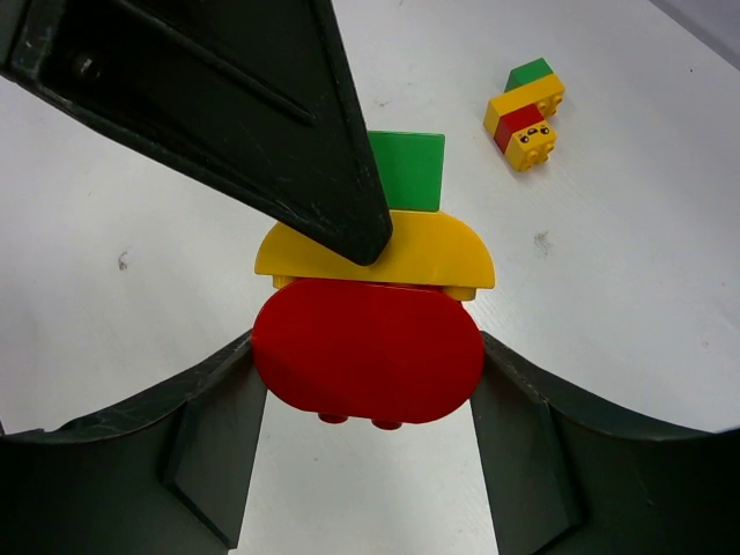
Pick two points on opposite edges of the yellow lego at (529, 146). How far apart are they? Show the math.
Physical span ≈ 4.1 cm
Endpoints: (507, 157), (555, 135)
Apparent span = √((555 − 507)² + (157 − 135)²) = 53 px
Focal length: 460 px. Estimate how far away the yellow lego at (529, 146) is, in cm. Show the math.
Depth = focal length × physical span ÷ apparent span = 460 × 4.1 ÷ 53 = 35.6 cm
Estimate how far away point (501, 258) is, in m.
0.368
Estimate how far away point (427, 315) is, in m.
0.120
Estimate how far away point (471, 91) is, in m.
0.423
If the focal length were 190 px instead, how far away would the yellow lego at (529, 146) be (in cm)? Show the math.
Depth = focal length × physical span ÷ apparent span = 190 × 4.1 ÷ 53 = 14.7 cm
